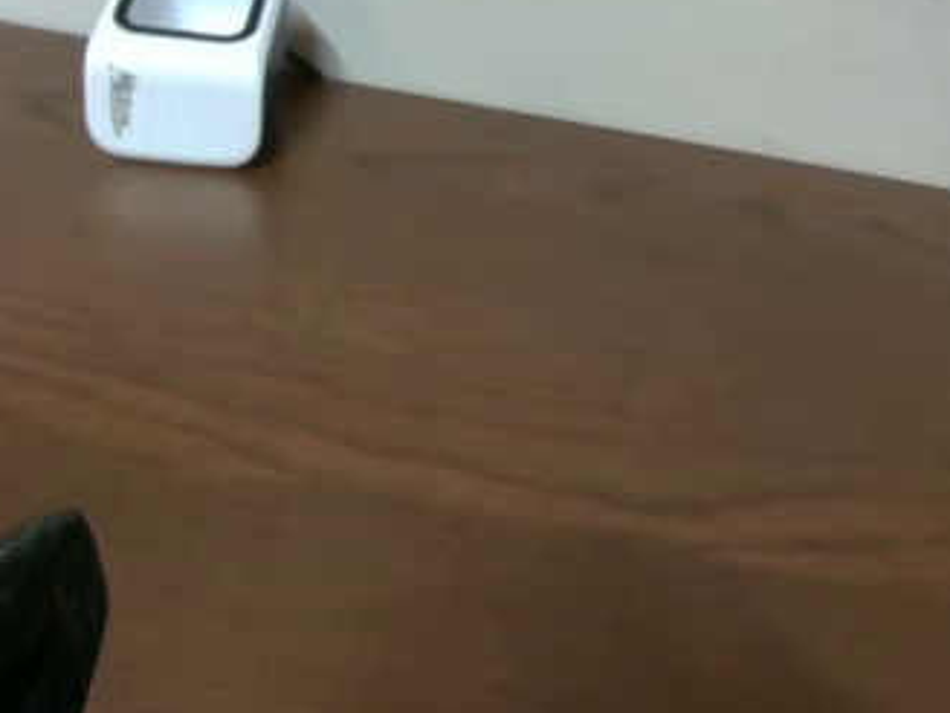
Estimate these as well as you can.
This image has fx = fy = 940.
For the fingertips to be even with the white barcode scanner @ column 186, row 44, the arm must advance 384 mm.
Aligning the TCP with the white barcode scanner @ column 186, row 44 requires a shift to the left.
